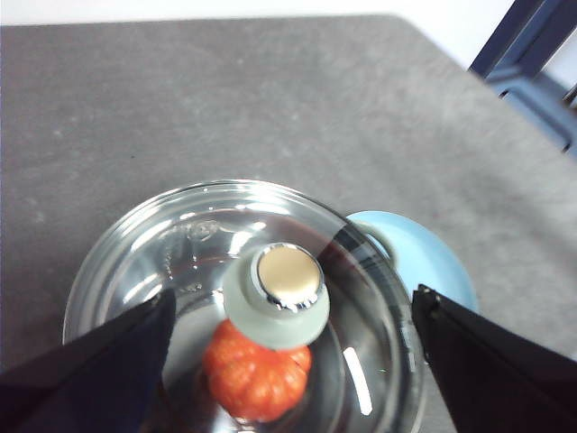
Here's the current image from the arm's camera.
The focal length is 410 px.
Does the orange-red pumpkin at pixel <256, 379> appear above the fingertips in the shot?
No.
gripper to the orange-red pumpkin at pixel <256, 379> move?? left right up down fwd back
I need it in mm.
25 millimeters to the left, then 123 millimeters down, then 100 millimeters forward.
